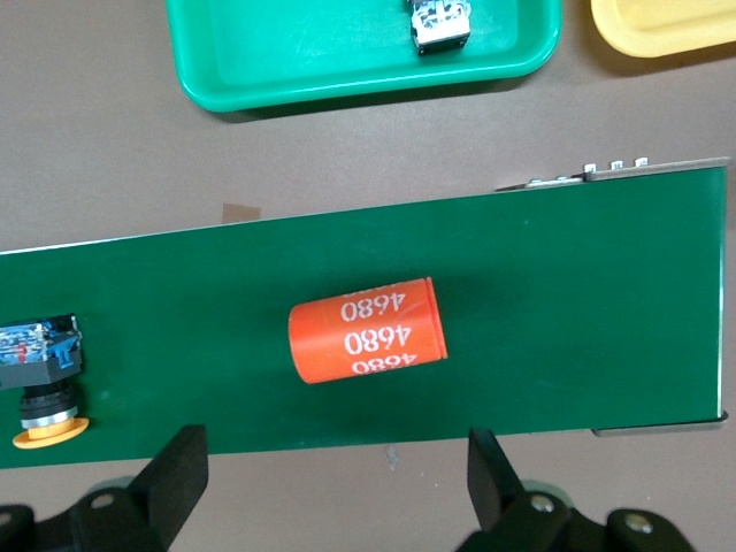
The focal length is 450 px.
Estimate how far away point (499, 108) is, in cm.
30.9
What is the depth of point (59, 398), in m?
0.280
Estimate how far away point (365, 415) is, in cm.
28.1
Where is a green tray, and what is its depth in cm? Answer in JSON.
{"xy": [244, 54], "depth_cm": 31.6}
